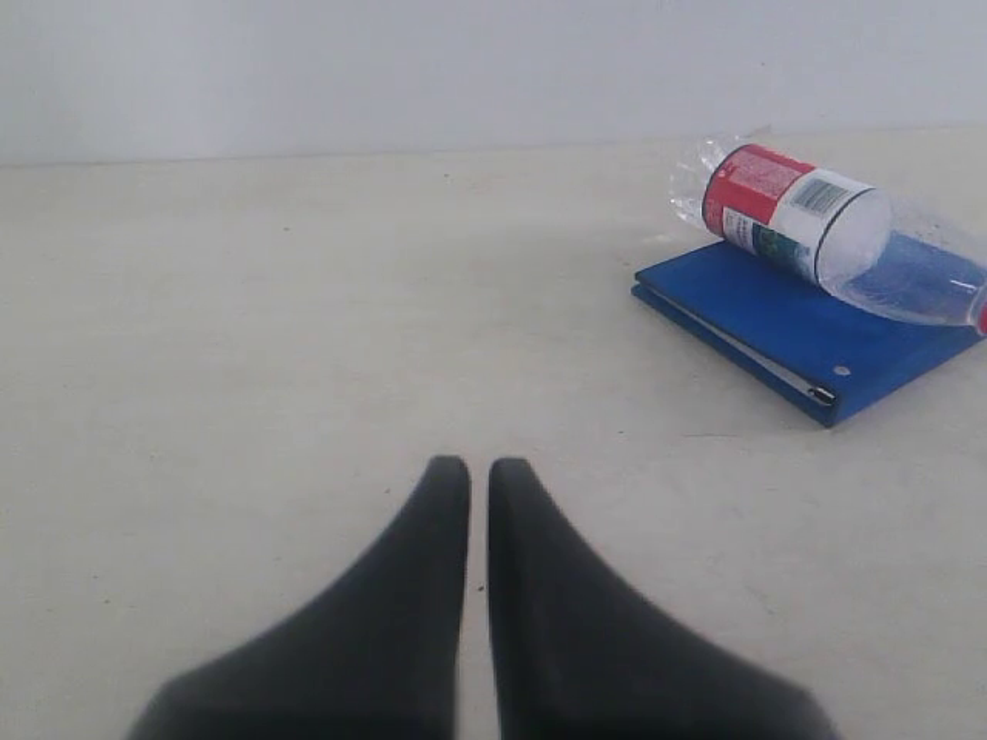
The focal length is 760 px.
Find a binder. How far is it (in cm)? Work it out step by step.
Pixel: (771, 316)
Edges: (634, 285), (909, 381)
Size in pixels = sqrt((909 - 634)^2 + (381 - 285)^2) = 291 px
Real size ≈ 15.4 cm
Depth = focal length * real size / size in pixels = 760 * 15.4 / 291 = 40.2 cm
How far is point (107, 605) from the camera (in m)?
0.284
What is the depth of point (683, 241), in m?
0.526
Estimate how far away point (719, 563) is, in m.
0.307
